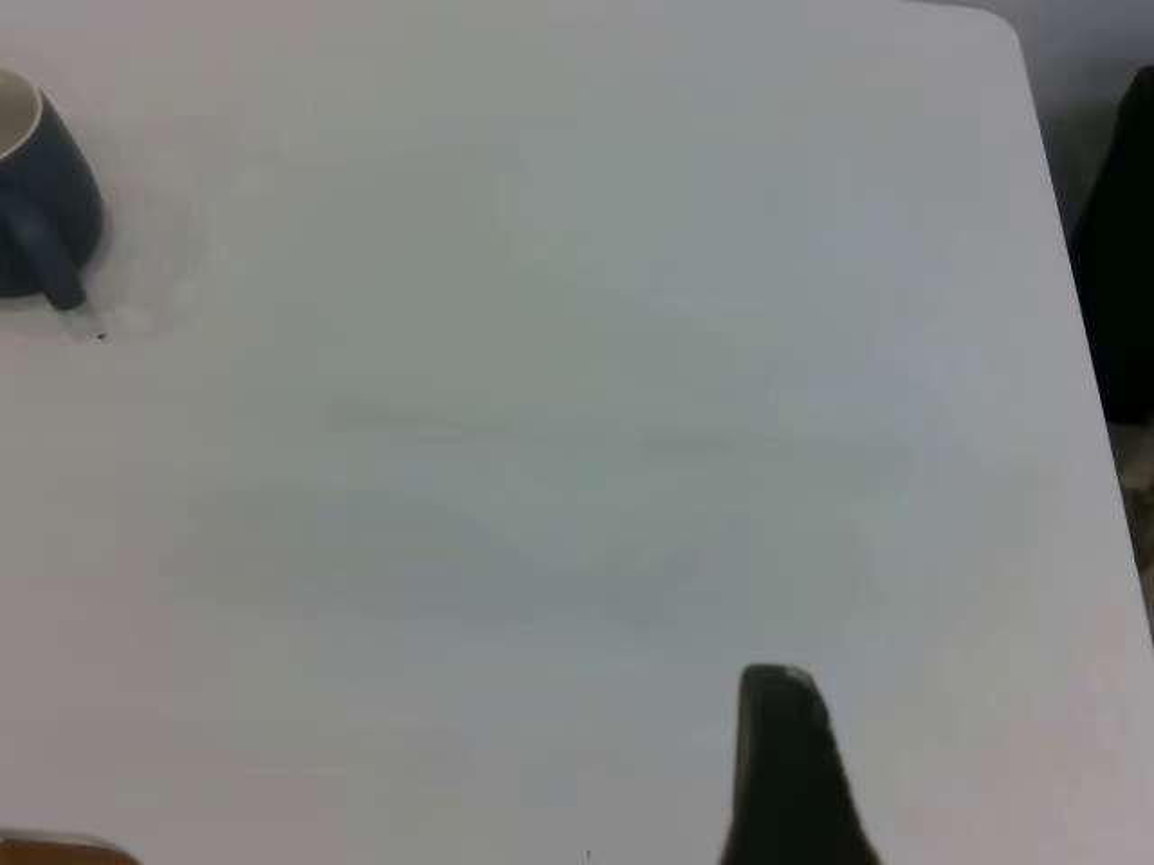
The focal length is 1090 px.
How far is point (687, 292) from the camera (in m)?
0.58
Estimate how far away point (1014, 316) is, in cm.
58.8
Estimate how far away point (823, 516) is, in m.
0.52
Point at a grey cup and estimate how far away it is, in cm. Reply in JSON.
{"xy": [40, 179], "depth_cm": 51.6}
